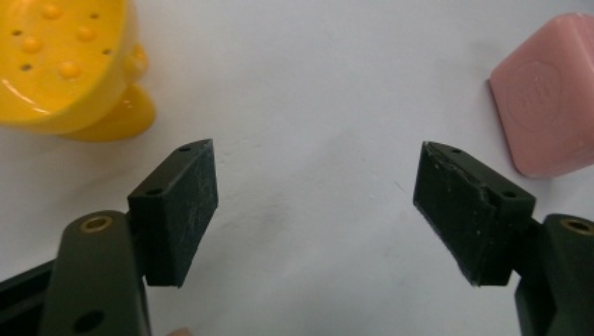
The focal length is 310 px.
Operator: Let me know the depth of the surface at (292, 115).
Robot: 0.169 metres
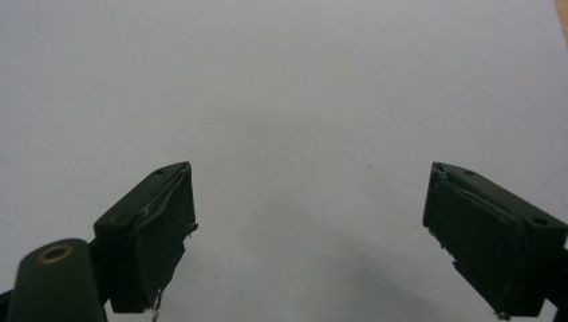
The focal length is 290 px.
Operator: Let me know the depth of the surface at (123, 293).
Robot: 0.067 metres
